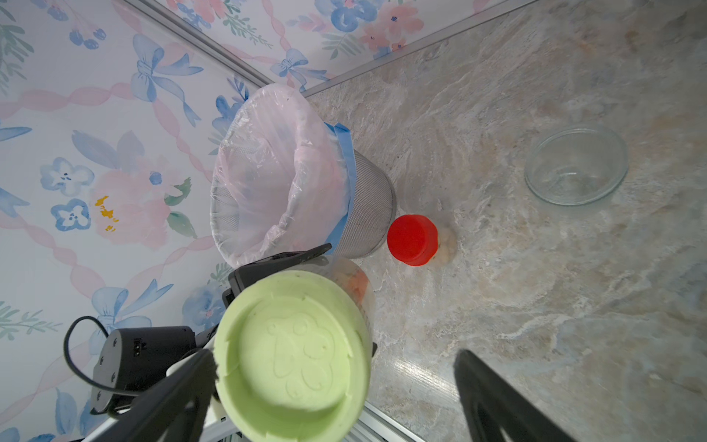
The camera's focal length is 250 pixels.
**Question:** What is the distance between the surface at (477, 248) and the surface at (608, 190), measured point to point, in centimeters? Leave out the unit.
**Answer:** 19.5

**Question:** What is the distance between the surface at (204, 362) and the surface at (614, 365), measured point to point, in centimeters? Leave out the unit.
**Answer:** 45.0

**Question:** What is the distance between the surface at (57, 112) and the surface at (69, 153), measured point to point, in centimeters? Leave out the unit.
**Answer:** 7.5

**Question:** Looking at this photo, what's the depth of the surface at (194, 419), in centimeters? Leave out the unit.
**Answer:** 8.3

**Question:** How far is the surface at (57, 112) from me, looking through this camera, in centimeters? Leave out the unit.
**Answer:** 49.8

